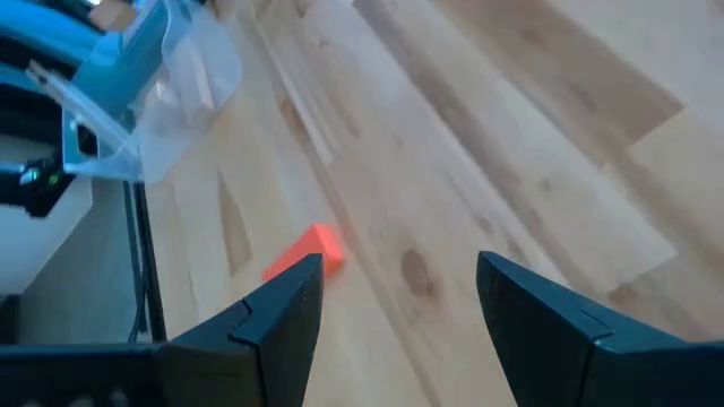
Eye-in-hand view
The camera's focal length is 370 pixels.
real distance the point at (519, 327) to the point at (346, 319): 171 millimetres
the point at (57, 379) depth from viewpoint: 36 millimetres
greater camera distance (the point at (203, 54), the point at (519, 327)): The point at (203, 54)
